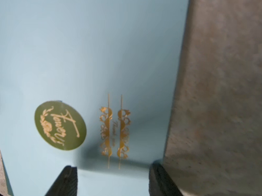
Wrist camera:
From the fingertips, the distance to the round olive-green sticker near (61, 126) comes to 4 centimeters.
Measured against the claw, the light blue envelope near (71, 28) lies left.
